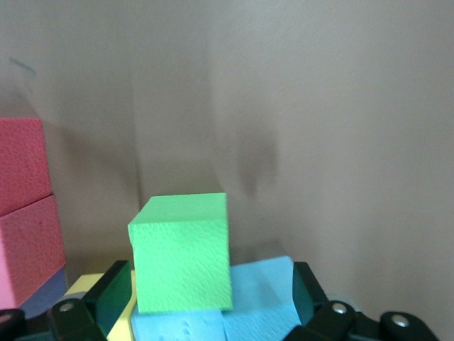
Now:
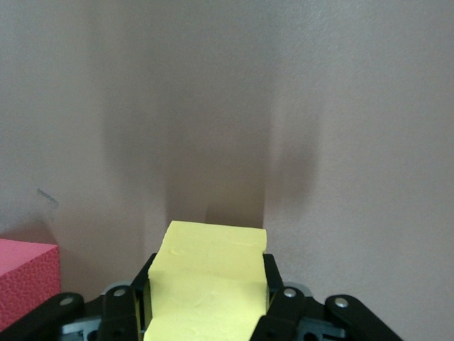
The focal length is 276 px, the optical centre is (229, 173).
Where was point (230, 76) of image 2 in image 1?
out of view
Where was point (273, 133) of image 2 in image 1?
out of view
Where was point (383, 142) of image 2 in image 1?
out of view
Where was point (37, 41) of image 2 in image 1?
out of view
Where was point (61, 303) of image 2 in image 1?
on the gripper
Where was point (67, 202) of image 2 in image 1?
[45, 70]
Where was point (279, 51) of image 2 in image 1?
out of view
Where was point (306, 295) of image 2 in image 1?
on the gripper
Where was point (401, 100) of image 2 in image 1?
out of view
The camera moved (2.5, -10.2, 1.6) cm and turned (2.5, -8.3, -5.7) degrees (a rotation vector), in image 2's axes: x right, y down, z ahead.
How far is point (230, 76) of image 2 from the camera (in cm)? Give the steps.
Match in image 1: out of view, so can't triangulate
Estimated depth ≈ 18.0 cm
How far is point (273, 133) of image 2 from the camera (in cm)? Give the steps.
Match in image 1: out of view, so can't triangulate
Estimated depth ≈ 18.2 cm
